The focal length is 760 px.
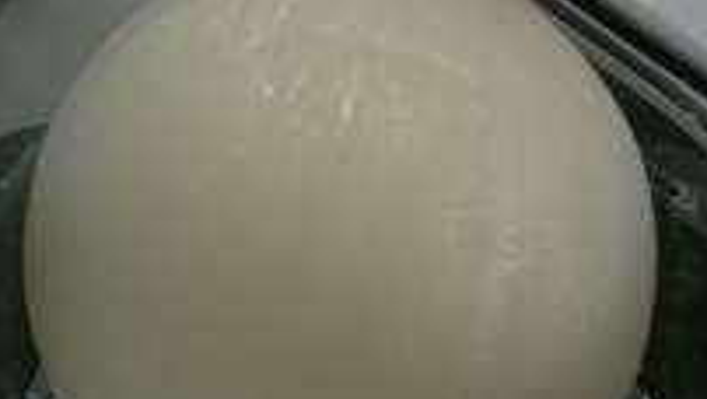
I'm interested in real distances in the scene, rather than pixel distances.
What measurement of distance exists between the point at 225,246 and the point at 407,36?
0.089 ft

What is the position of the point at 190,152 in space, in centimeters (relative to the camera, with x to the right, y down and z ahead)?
(-1.6, -0.5, 7.2)

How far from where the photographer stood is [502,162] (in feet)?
0.24

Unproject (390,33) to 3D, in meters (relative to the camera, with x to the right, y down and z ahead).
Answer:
(0.003, -0.016, 0.075)

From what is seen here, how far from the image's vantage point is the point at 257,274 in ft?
0.24

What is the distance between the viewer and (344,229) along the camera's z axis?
0.236ft

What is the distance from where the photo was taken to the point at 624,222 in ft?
0.26

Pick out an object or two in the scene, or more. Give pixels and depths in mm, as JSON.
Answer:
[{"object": "cream ball", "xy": [330, 257], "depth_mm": 72}]

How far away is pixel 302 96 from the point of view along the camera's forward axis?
0.07m

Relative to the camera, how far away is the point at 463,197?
7.3 cm

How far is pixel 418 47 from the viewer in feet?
0.24

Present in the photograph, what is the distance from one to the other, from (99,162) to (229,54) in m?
0.02

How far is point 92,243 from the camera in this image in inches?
2.96
